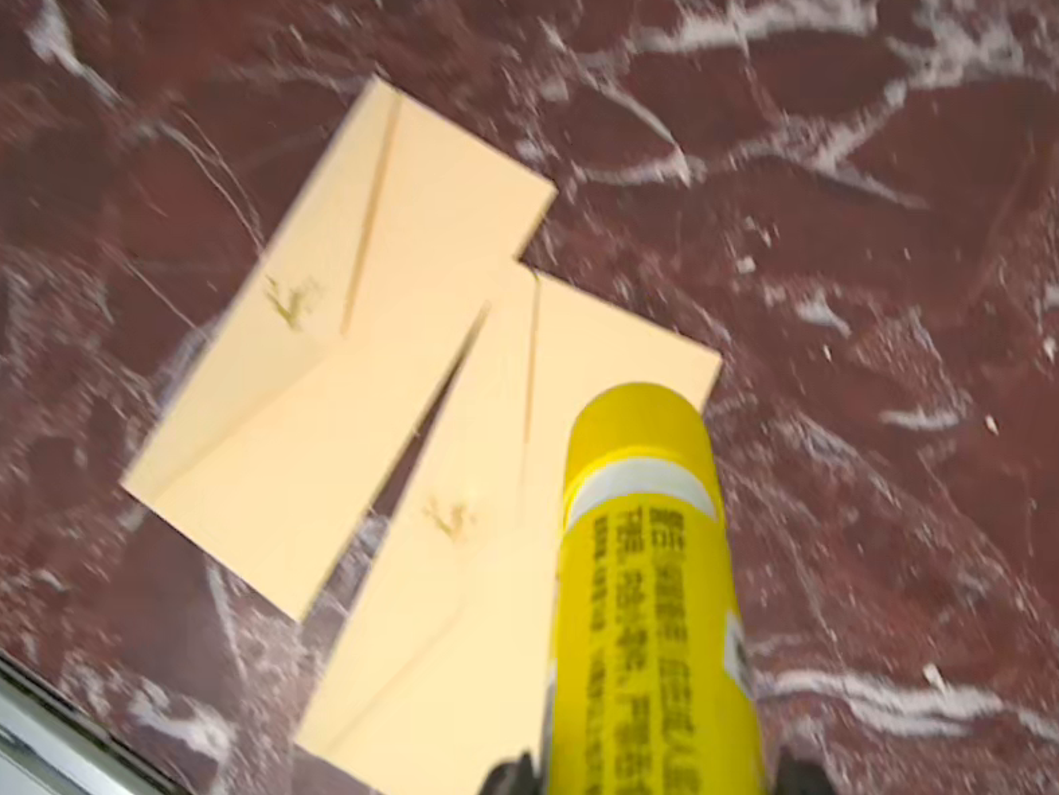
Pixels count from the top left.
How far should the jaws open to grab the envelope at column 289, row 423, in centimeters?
11.0 centimeters
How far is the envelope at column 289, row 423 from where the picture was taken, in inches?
16.9 inches
